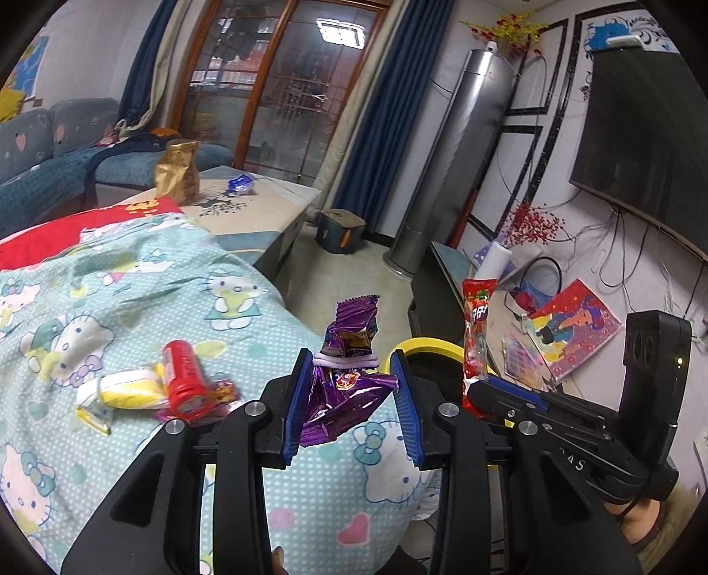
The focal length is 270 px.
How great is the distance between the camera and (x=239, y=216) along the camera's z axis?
36.06 inches

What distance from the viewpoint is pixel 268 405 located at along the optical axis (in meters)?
0.074

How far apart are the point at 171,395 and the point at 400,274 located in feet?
6.019

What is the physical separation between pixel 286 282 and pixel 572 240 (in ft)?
4.490

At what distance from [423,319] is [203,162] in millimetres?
1697

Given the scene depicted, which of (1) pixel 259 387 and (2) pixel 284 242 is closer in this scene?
(1) pixel 259 387

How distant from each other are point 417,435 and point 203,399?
0.163m

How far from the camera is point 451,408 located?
0.075m

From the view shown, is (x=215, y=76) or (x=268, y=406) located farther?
(x=215, y=76)

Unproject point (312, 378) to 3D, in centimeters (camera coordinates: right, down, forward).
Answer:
(-1.6, 3.6, 10.6)

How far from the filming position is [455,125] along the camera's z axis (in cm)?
143.6

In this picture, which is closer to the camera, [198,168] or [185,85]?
[198,168]

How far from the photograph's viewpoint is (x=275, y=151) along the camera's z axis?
7.003 feet

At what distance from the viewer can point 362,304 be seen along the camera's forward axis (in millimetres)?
114

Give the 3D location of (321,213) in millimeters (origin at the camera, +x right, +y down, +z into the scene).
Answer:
(-216, -543, 1853)

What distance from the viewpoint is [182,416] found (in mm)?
155

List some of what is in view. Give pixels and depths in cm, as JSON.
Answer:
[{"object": "crumpled purple snack wrapper", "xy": [343, 385], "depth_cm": 10.4}, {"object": "packet", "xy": [476, 335], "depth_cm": 17.9}, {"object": "yellow wrapper", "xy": [131, 389], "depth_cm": 15.2}]

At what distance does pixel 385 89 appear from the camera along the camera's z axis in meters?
1.541
